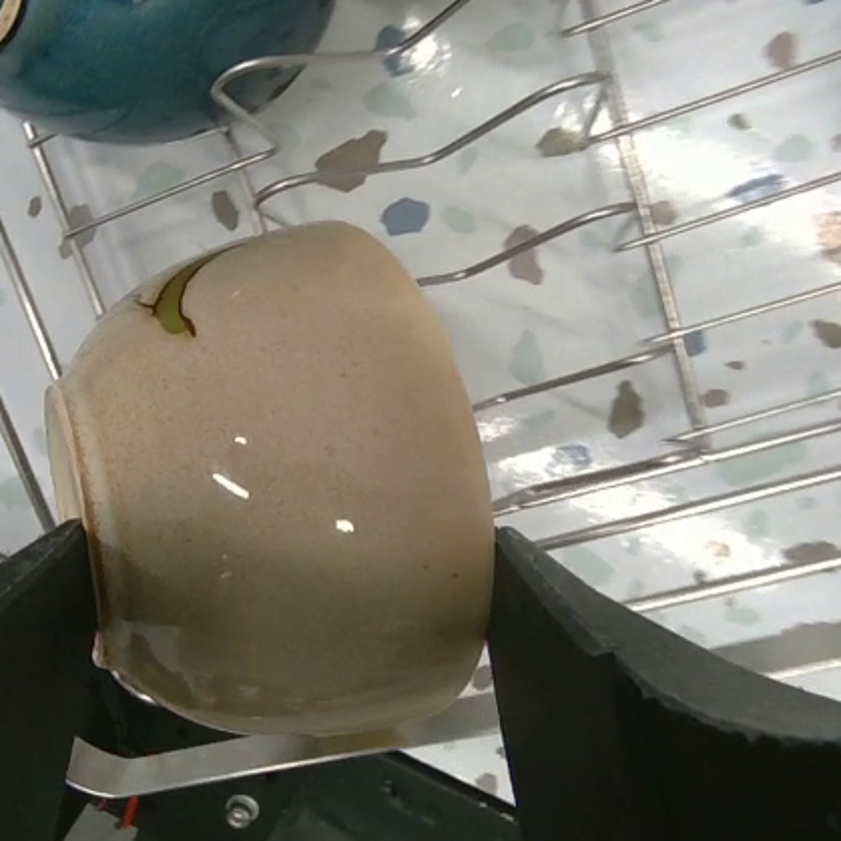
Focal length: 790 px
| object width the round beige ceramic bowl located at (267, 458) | 6.6 cm |
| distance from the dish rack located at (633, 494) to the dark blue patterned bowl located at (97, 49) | 21.3 cm |
